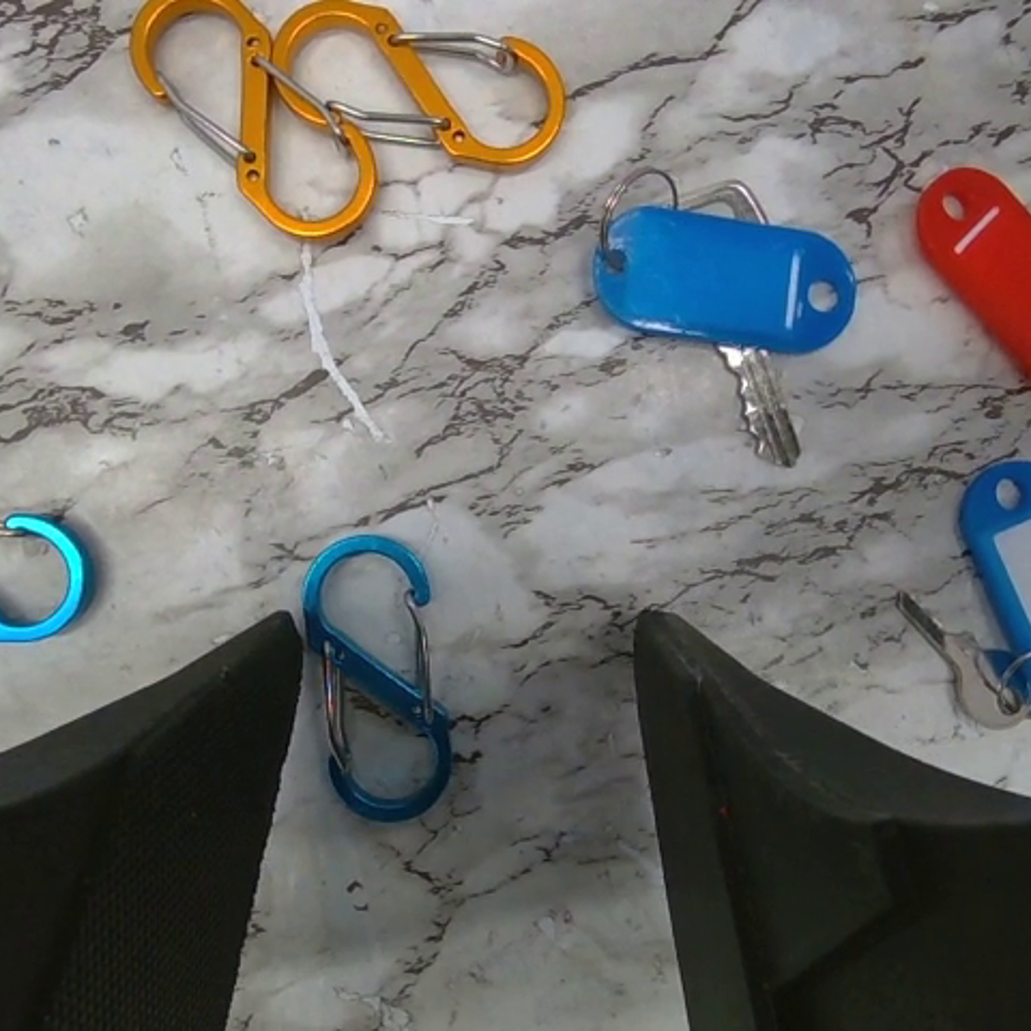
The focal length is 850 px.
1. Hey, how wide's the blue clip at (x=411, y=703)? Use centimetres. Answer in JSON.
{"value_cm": 1.9}
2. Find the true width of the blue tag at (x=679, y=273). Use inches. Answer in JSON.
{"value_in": 0.9}
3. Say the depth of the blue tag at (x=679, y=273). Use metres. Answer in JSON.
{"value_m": 0.148}
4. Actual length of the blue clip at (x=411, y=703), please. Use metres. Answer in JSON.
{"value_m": 0.052}
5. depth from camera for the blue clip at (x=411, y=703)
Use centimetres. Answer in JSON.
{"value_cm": 15.2}
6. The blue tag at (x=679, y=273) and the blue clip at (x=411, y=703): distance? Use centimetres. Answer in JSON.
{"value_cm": 9.0}
